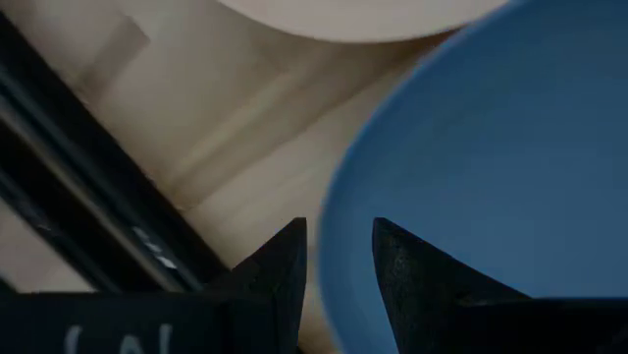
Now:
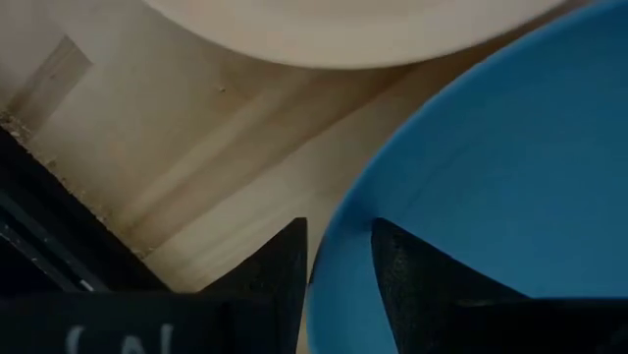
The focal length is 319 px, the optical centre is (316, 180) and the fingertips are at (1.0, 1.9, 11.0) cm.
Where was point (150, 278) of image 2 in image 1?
[192, 232]
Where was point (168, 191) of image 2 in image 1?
[208, 154]
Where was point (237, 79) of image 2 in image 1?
[271, 53]
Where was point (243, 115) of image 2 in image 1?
[273, 86]
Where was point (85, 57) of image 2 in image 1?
[145, 35]
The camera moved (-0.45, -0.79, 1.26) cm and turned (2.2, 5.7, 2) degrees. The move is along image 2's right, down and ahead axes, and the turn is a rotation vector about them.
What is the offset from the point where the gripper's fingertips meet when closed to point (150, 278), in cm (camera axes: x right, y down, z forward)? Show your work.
Same point in image 1: (192, 232)
Lens distortion: small
Without the rotation = (192, 232) rotated by (-2.2, -5.7, -2) degrees = (155, 252)
Shift in y = 252 - 278 = -26 px
Pixels from centre = 252 - 180 = 72 px
Depth = (focal length * move down - pixels from centre * move ahead) / shift = (319 * (-0.79) - 72 * 1.26) / (-26) = (-252.01 - 90.72) / (-26) = -342.73 / (-26) = 13.2 cm
Right of the camera = (x - centre x) * depth / focal length = (150 - 316) * 13.2 / 319 = -6.9 cm
Down from the camera = (y - centre y) * depth / focal length = (278 - 180) * 13.2 / 319 = 4.1 cm
Offset = (right, down, depth) - fingertips = (-6.9, 4.1, 13.2) - (1.0, 1.9, 11.0) = (-7.9, 2.2, 2.2) cm
Between the fingers? no
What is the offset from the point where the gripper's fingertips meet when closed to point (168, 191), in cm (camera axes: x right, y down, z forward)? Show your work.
Same point in image 1: (208, 154)
Lens distortion: small
Without the rotation = (208, 154) rotated by (-2.2, -5.7, -2) degrees = (171, 170)
Shift in y = 170 - 191 = -21 px
Pixels from centre = 170 - 180 = -10 px
Depth = (focal length * move down - pixels from centre * move ahead) / shift = (319 * (-0.79) - (-10) * 1.26) / (-21) = (-252.01 - (-12.6)) / (-21) = -239.41 / (-21) = 11.4 cm
Right of the camera = (x - centre x) * depth / focal length = (168 - 316) * 11.4 / 319 = -5.3 cm
Down from the camera = (y - centre y) * depth / focal length = (191 - 180) * 11.4 / 319 = 0.4 cm
Offset = (right, down, depth) - fingertips = (-5.3, 0.4, 11.4) - (1.0, 1.9, 11.0) = (-6.3, -1.5, 0.4) cm
Between the fingers? no
